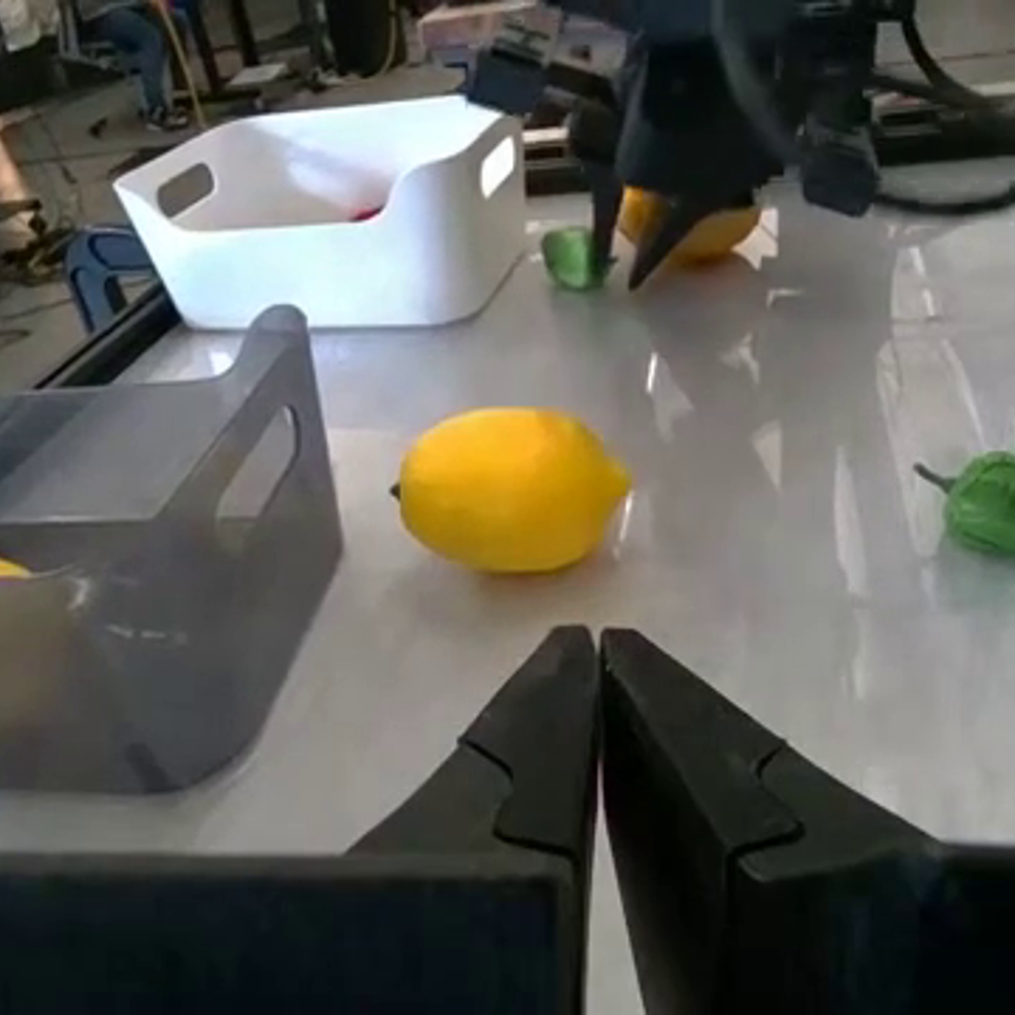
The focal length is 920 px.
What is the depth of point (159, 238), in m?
0.463
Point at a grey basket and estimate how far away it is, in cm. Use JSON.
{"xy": [83, 678], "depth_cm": 21.4}
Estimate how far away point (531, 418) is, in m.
0.276
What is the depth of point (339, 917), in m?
0.035
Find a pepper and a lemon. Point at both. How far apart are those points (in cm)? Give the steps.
Pepper: at (1010, 506), depth: about 25.4 cm
Lemon: at (517, 483), depth: about 26.4 cm
Difference in the image plane: about 13.8 cm
Depth difference = 26.4 - 25.4 = 1.0 cm
Total distance = sqrt(difference in the image plane^2 + depth difference^2) = sqrt(13.8^2 + 1.0^2) = 13.8 cm
